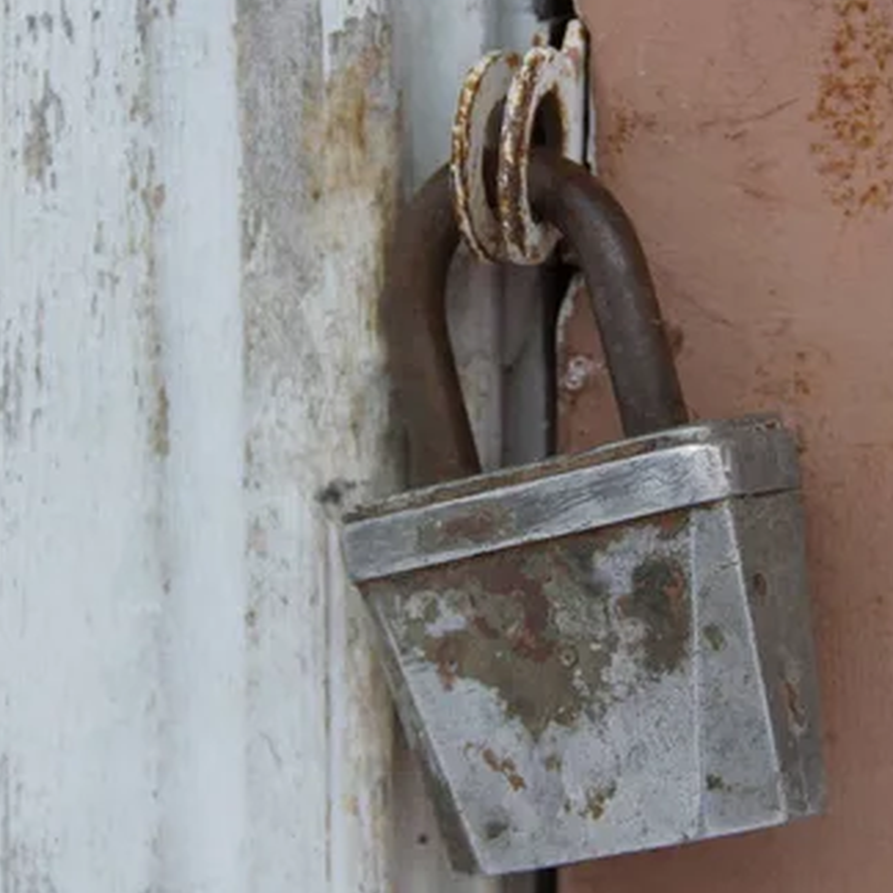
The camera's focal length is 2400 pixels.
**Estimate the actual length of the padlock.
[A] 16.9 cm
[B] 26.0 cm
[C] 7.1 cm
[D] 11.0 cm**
D

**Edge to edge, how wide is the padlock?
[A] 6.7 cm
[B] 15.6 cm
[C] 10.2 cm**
A

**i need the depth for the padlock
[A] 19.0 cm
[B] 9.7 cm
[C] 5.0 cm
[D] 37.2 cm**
D

